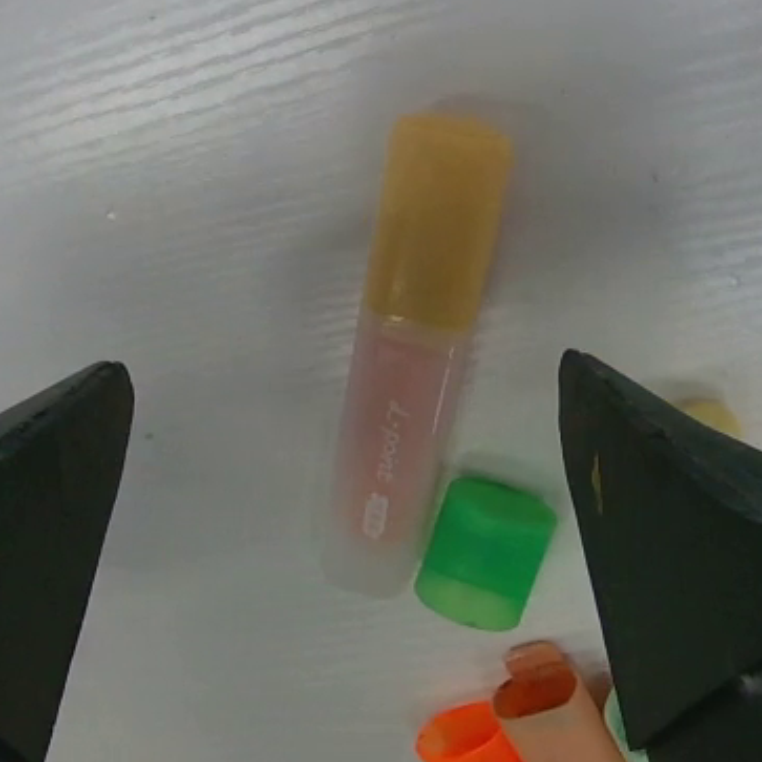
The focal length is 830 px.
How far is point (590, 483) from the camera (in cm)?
12.6
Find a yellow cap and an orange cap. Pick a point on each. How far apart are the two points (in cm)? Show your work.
Yellow cap: at (448, 164), depth ≈ 15.4 cm
Orange cap: at (462, 737), depth ≈ 21.8 cm
Offset across the image ≈ 14.3 cm
Depth offset = 21.8 - 15.4 = 6.4 cm
Total distance = sqrt(offset across the image^2 + depth offset^2) = sqrt(14.3^2 + 6.4^2) = 15.7 cm
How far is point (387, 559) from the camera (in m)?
0.20
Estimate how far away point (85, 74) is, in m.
0.18
